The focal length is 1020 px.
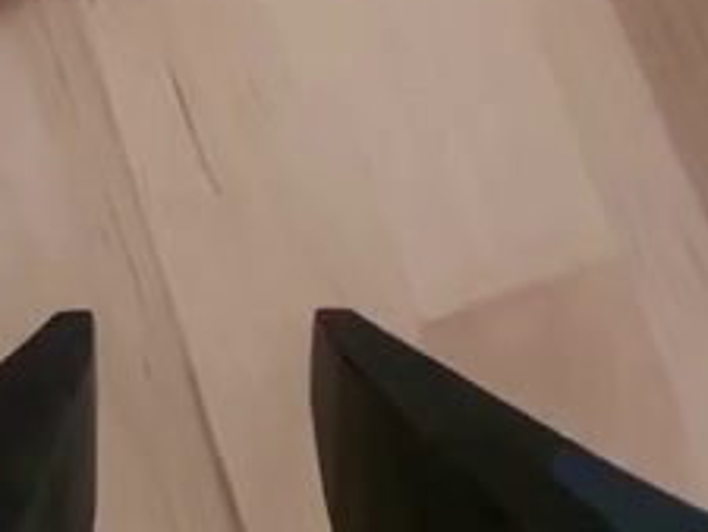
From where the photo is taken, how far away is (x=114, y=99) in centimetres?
19.9

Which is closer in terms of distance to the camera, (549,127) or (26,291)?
(26,291)

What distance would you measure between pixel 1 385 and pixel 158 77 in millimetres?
130

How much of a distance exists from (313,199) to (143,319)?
4.2 centimetres

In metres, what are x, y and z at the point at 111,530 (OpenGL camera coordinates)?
(-0.046, -0.050, -0.192)

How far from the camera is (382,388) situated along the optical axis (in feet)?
0.294

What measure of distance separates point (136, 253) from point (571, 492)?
138 mm

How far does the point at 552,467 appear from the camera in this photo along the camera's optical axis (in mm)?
77

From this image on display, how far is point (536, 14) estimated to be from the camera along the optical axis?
22.8cm

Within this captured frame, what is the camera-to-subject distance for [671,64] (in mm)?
237

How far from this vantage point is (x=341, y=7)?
0.707 feet

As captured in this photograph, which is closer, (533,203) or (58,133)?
(58,133)

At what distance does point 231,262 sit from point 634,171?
8.8 cm

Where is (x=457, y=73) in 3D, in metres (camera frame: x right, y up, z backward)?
(0.021, 0.040, -0.222)

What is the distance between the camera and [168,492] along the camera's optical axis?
196 mm

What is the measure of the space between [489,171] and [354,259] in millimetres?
35

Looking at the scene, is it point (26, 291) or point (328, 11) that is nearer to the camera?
point (26, 291)

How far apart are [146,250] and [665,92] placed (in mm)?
117

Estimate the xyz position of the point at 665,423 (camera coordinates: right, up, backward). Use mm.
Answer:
(60, -31, -229)

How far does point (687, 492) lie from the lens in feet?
0.751

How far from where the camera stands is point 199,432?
7.84 inches
